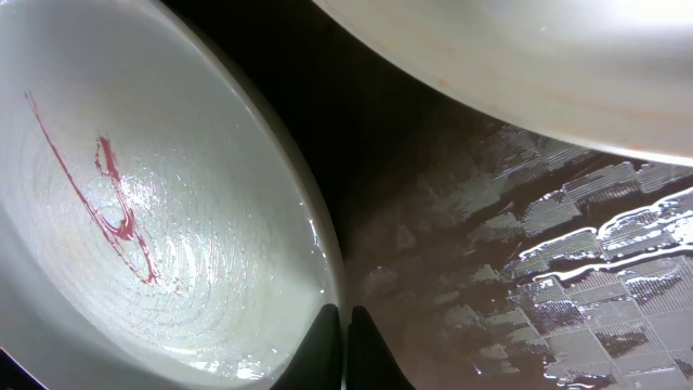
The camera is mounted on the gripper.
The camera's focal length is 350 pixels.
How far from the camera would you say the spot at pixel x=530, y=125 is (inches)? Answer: About 2.2 inches.
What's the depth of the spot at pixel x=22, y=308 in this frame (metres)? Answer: 0.154 metres from the camera.
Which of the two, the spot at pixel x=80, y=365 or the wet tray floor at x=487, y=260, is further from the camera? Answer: I think the spot at pixel x=80, y=365.
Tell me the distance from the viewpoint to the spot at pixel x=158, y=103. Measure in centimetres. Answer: I'd estimate 10.1 centimetres.
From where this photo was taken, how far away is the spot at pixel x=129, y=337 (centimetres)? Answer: Roughly 15.6 centimetres.
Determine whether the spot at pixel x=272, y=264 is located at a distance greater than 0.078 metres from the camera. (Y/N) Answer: Y
